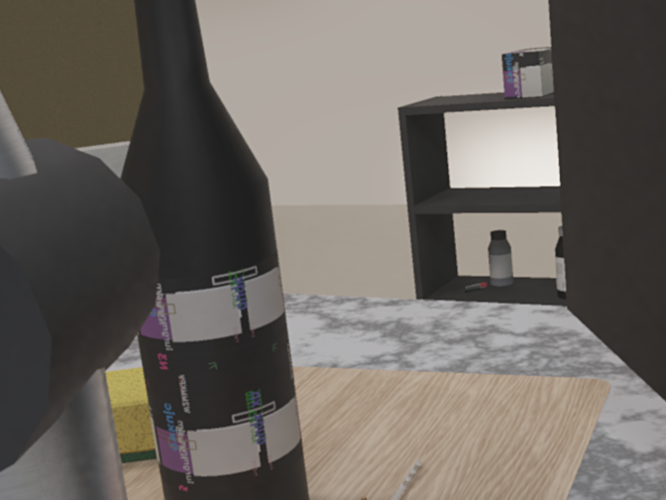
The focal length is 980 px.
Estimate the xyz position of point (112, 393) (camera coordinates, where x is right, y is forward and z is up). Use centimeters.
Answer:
(-14.3, 64.1, -9.3)

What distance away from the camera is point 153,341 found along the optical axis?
476mm

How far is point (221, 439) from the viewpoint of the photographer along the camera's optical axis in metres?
0.48

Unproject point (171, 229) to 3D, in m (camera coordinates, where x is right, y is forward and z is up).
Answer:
(-0.075, 0.455, 0.009)

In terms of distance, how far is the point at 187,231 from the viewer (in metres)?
0.46

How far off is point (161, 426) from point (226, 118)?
0.511ft

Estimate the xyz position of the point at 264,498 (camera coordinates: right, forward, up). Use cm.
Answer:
(-3.4, 49.0, -12.4)

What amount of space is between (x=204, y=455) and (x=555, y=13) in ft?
1.01

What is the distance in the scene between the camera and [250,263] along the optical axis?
0.47 m

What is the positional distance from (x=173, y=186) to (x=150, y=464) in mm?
241

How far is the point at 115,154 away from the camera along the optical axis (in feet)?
6.41

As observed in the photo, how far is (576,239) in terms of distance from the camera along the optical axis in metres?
0.56

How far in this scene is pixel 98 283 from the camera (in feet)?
0.81

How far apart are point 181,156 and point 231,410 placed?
124 millimetres

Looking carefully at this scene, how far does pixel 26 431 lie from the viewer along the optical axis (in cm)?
22.3

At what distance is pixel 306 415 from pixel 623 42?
0.34m

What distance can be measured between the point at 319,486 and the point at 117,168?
148.8 cm

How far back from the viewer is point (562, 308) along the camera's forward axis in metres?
0.84
